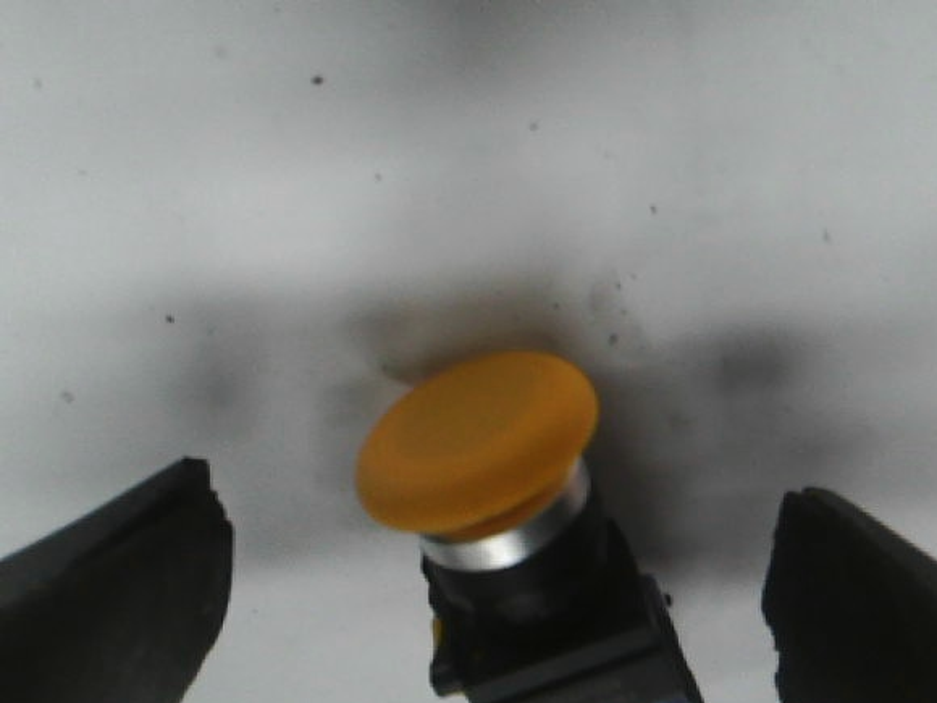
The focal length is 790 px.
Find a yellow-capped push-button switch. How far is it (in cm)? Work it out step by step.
Pixel: (482, 443)
Endpoints: (368, 510), (590, 387)
Size in the image = √((590 − 368)² + (510 − 387)²) = 254 px
True size ≈ 3.7 cm
Distance = focal length × true size ÷ size in the image = 790 × 3.7 ÷ 254 = 11.5 cm
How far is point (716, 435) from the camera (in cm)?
14.4
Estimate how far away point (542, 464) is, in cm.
10.9
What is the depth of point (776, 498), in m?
0.150
